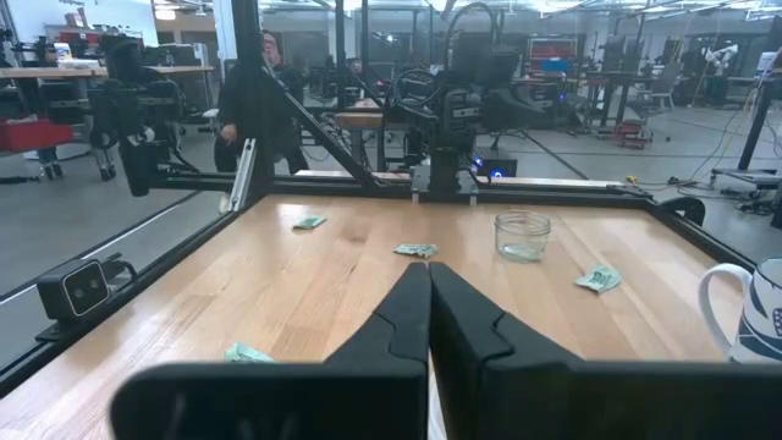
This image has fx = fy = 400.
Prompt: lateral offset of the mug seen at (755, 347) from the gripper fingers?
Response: Right: 24.9 cm.

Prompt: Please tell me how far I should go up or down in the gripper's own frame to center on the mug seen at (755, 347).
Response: Down: 12.7 cm.

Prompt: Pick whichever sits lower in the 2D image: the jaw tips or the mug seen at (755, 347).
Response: The mug seen at (755, 347).

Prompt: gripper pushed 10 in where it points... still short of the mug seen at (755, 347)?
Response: No.

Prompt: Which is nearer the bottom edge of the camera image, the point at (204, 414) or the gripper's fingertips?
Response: The point at (204, 414).

